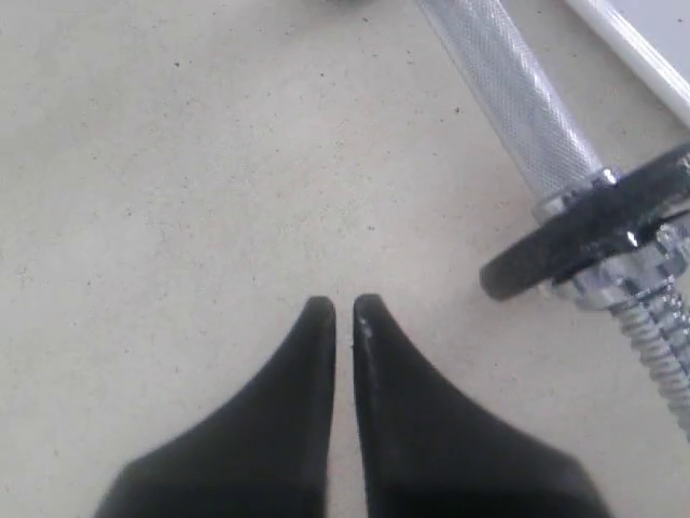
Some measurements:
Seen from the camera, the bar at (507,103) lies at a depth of 23.4 centimetres.
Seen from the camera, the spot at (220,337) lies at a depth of 22.7 centimetres.
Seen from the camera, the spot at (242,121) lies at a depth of 24.1 centimetres.
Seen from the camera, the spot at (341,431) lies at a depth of 22.0 centimetres.
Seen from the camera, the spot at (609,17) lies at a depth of 24.0 centimetres.
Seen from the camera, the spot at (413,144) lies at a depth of 23.7 centimetres.
